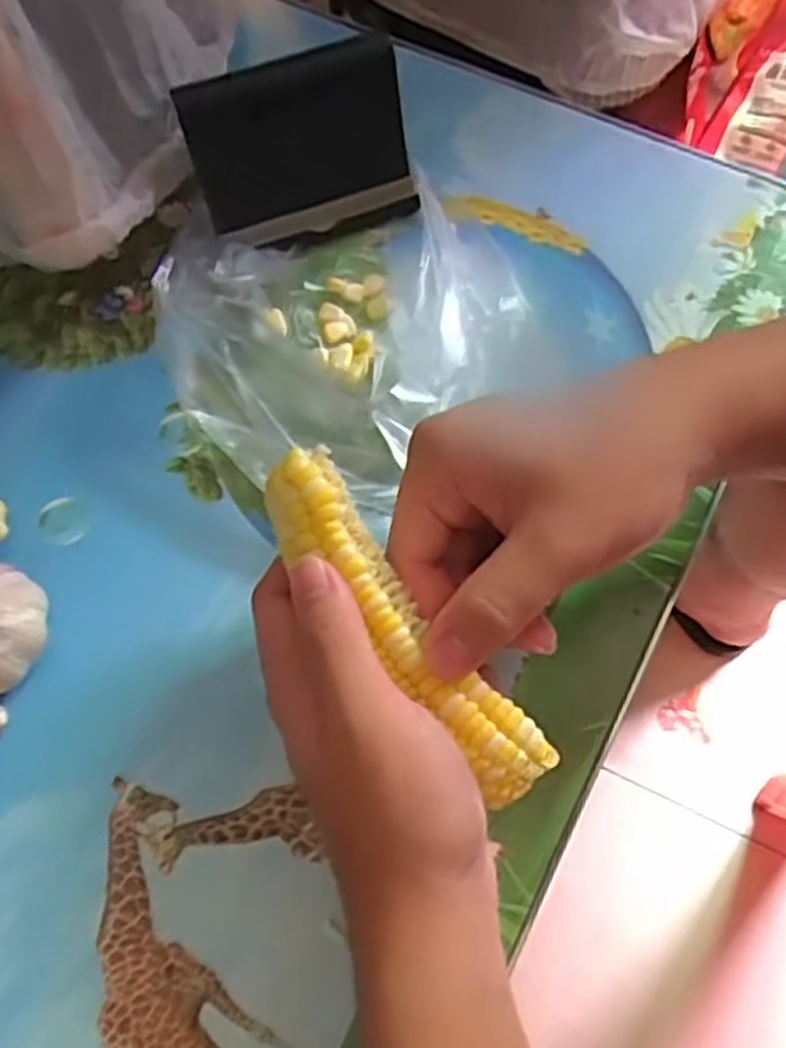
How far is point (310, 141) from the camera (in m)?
0.37
